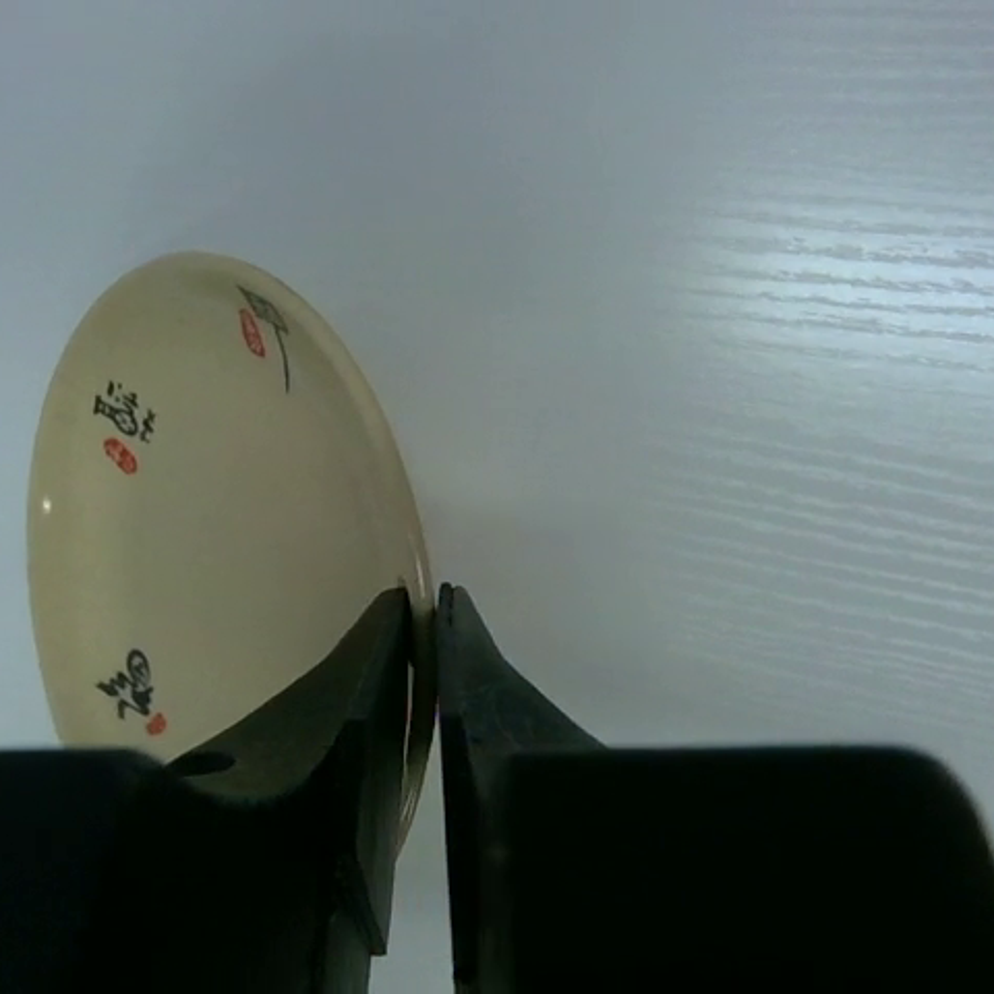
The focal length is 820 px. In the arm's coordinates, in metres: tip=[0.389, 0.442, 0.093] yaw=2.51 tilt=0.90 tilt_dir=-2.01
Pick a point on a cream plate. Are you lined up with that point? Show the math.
Cream plate: pixel (222, 516)
Where the gripper would land if lowered straight down: (478, 584)
Gap right in the picture ≈ -0.059 m
Gap up in the picture ≈ 0.018 m
Picture right, in the arm's axes = (cos(yaw), sin(yaw)) = (cos(2.51), sin(2.51)) = (-0.807, 0.590)
Picture up, in the arm's axes = (-sin(yaw), cos(yaw)) = (-0.590, -0.807)
Move = gap right × picture right + gap up × picture up = -0.059 × (-0.807, 0.590) + 0.018 × (-0.590, -0.807) = (0.037, -0.049) m
New position = tip + move = (0.389, 0.442) + (0.037, -0.049) = (0.426, 0.393) m
Distance to move = √(0.037² + (-0.049)²) = 0.061 m
Lined up (within 0.02 m)? 0.061 ≥ 0.02, so no
